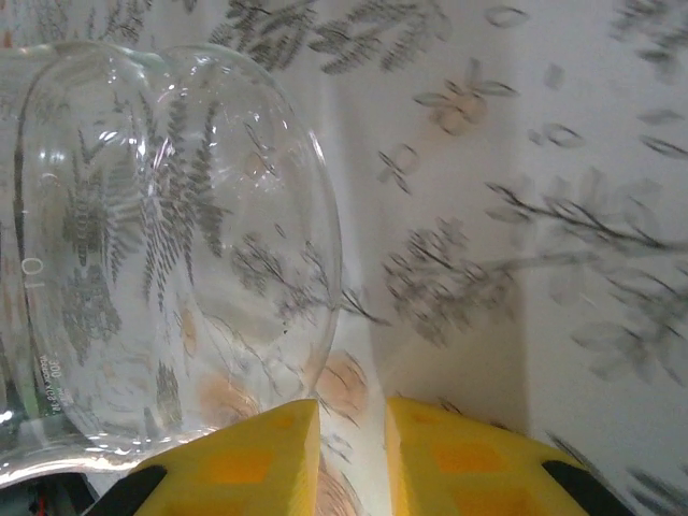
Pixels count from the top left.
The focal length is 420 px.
> From the camera, how far is point column 92, row 213?
19.5 centimetres.
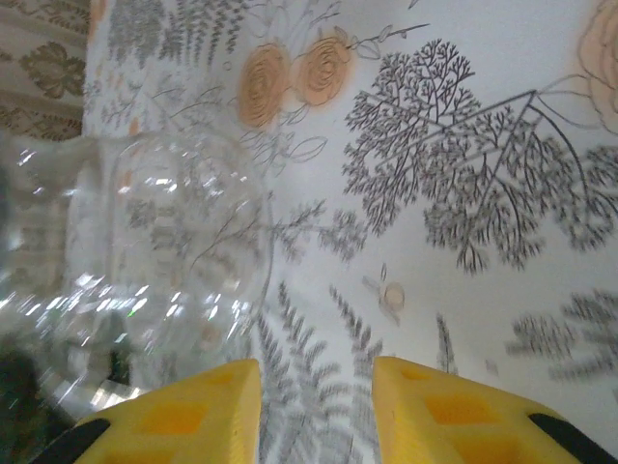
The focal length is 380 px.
> From the camera, how far is point column 179, row 105?
24.1 centimetres.
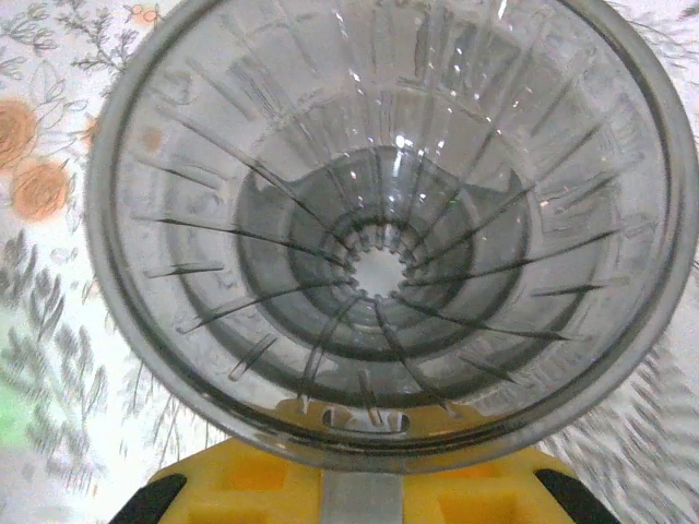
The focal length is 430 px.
> From the camera, how far is point column 61, row 380?
16.2 centimetres.
